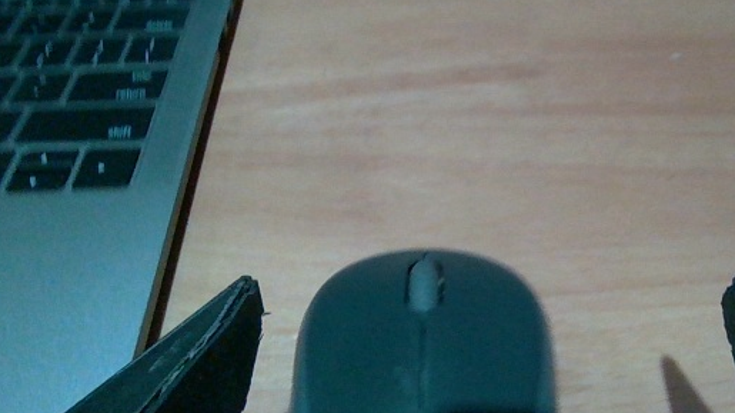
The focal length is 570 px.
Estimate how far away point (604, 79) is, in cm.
21.8
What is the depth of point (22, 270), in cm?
14.7
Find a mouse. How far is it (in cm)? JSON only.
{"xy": [424, 382], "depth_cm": 10.5}
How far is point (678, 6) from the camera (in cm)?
25.0
